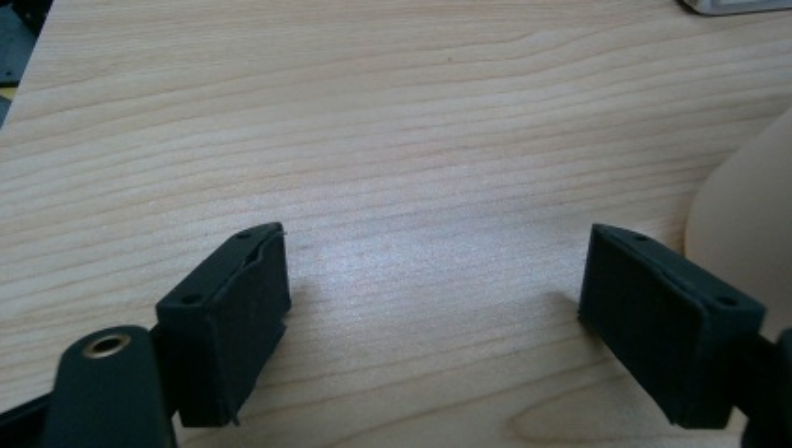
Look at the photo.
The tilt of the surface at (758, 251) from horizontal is 86 deg.
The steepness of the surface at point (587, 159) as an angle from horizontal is 0 deg.
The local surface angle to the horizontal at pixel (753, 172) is 86 deg.
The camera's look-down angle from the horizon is 61 deg.
